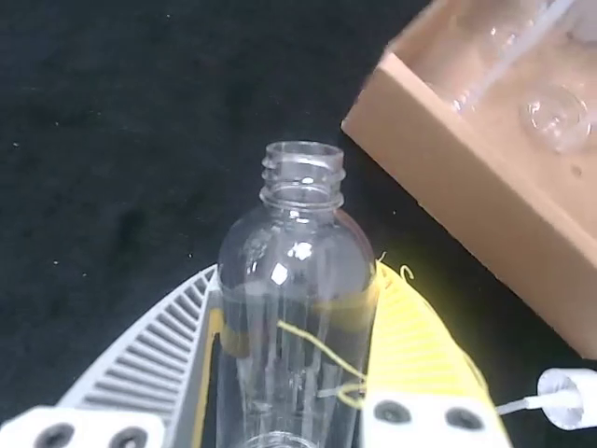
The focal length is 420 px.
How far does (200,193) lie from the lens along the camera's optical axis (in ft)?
0.650

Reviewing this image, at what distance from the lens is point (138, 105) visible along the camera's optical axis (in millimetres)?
202

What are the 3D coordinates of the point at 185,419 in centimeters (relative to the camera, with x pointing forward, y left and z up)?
(8.4, 2.0, -4.0)

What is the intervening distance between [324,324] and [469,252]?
0.459 feet

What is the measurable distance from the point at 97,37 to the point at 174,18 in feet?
0.129

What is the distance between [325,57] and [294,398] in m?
0.178

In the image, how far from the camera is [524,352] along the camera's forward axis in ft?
0.661

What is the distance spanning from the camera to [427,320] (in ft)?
0.343

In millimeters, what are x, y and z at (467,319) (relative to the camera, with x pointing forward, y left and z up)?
(202, -85, -48)

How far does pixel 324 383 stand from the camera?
0.350ft

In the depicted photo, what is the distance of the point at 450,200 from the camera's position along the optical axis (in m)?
0.197

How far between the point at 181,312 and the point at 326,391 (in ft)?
0.137

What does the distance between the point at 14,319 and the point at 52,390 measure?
0.032 meters

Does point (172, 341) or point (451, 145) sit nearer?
point (172, 341)

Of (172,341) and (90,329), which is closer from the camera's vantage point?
(172,341)

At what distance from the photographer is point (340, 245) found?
108 mm

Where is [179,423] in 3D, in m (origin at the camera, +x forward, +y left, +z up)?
(0.081, 0.020, -0.039)

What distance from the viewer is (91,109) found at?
198 millimetres

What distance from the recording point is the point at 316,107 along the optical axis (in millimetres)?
216

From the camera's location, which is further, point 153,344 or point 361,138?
point 361,138

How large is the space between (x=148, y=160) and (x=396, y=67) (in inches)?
4.56
